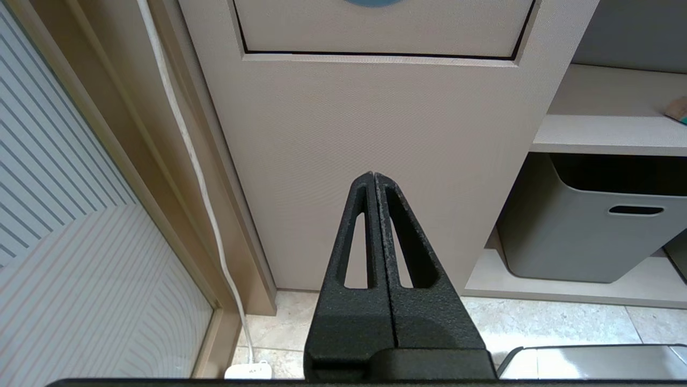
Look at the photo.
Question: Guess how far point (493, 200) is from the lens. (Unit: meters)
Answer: 0.531 m

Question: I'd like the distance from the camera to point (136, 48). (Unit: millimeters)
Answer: 335 mm

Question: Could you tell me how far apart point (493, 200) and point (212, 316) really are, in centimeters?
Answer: 54.0 cm

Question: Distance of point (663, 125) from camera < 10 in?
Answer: no

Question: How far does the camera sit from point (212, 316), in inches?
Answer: 26.1 in

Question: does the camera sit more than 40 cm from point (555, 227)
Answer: yes

